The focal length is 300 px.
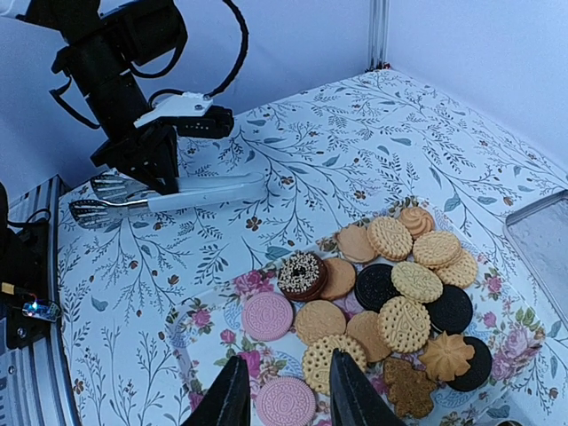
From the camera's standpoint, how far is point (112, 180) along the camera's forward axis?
0.331 metres

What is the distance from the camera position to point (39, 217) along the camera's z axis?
36.8 cm

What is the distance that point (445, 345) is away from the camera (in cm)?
19.5

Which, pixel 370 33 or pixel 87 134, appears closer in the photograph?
pixel 87 134

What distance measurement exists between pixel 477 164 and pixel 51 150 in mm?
679

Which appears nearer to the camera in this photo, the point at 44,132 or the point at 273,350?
the point at 273,350

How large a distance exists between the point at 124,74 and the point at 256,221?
0.210m

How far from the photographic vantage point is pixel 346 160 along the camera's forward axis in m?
0.388

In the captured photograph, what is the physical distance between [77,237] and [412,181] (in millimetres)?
437

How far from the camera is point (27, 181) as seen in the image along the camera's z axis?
41.1 centimetres

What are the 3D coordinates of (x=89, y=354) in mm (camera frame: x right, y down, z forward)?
(-191, 140, 229)

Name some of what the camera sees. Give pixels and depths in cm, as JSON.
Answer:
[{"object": "pink cookie", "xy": [286, 406], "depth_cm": 19.3}, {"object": "cookies", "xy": [404, 284], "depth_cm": 22.5}, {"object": "flowered tray", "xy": [213, 328], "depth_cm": 24.6}]

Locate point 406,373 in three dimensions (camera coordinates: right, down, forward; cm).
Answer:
(9.1, 12.2, 19.3)

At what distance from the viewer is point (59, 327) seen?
24.8 cm

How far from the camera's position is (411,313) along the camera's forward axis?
217 mm

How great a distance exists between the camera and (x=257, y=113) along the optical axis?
19.28 inches

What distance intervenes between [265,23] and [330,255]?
435 millimetres

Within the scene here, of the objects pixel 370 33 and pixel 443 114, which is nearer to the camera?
pixel 443 114
